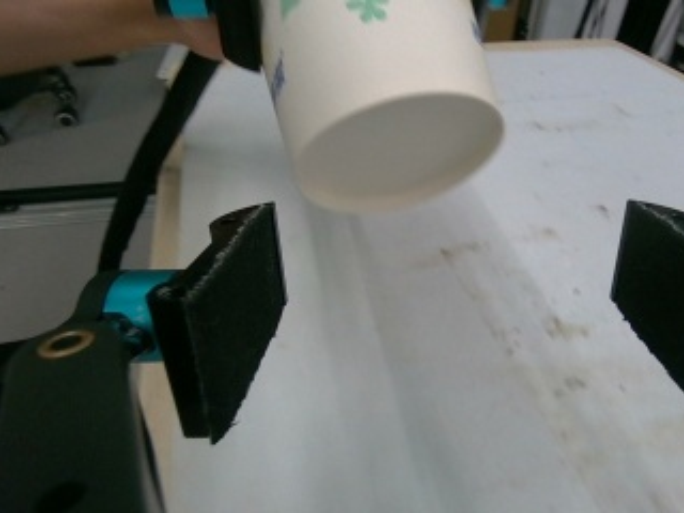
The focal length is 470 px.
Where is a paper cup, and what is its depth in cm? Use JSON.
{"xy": [392, 122], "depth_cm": 10.0}
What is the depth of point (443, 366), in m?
0.205
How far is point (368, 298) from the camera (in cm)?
23.4
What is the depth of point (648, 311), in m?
0.097
